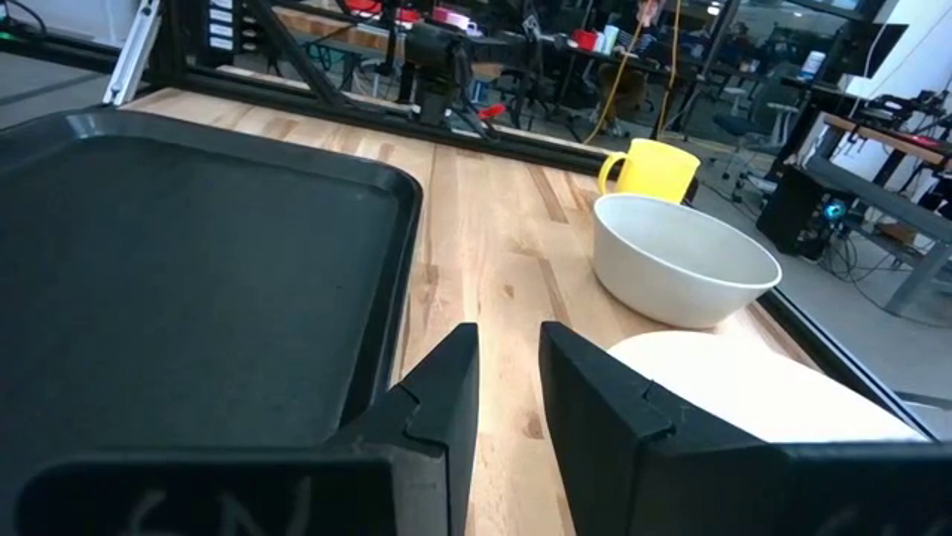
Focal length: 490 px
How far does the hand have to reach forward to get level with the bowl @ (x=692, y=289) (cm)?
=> approx. 22.9 centimeters
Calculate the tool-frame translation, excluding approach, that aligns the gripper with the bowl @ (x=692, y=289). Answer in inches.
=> right by 5.8 inches, then down by 3.2 inches
